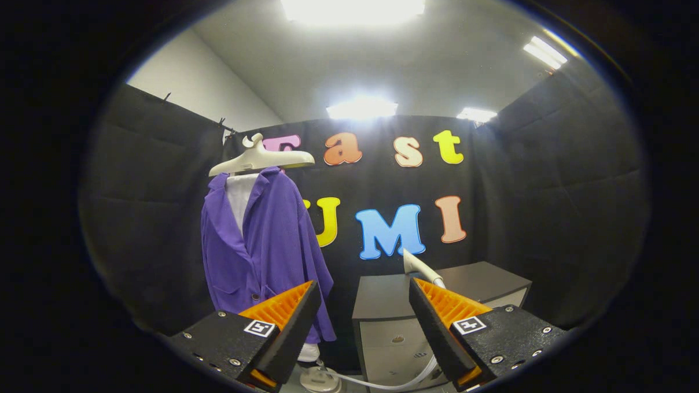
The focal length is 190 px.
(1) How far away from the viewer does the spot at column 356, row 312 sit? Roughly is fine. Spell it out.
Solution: thirty-nine centimetres
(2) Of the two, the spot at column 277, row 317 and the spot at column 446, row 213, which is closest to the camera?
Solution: the spot at column 277, row 317
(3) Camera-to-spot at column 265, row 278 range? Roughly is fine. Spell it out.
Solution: forty centimetres
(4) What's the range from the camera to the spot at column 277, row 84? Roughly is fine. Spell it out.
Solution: two hundred fifteen centimetres
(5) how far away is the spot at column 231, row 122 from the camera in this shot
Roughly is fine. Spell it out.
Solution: one hundred seventy-one centimetres
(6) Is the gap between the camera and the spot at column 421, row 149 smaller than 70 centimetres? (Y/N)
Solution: N
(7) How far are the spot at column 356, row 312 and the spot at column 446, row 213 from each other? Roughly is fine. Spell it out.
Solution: eighty-one centimetres
